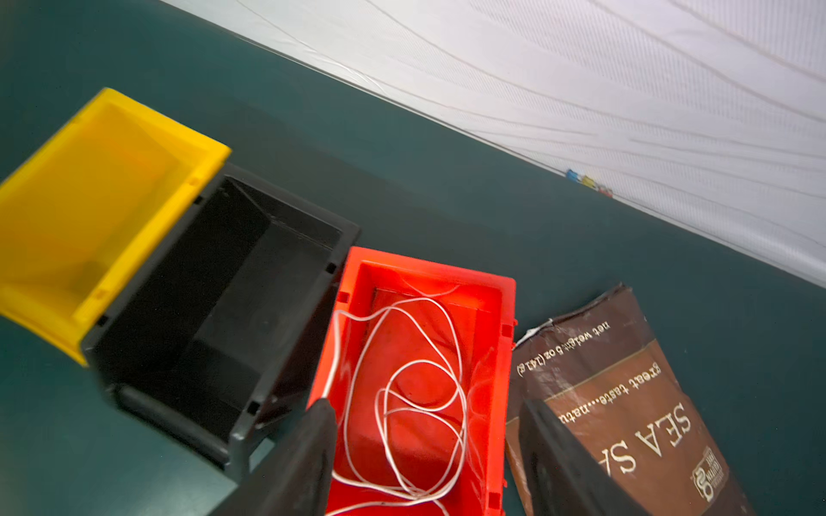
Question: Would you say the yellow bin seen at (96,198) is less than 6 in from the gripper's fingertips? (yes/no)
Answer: no

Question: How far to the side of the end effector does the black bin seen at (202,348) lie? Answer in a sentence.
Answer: The off-center distance of the black bin seen at (202,348) from the gripper centerline is 195 mm to the left.

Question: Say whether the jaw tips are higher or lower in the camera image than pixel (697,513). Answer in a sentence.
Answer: The jaw tips are higher in the camera image.

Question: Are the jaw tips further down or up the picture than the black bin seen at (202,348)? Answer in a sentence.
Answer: In the picture, the jaw tips appear further down.

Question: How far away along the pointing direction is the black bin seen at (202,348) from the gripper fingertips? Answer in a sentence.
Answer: Looking down the gripper's axis, the fingertips are behind the black bin seen at (202,348) by 126 mm.

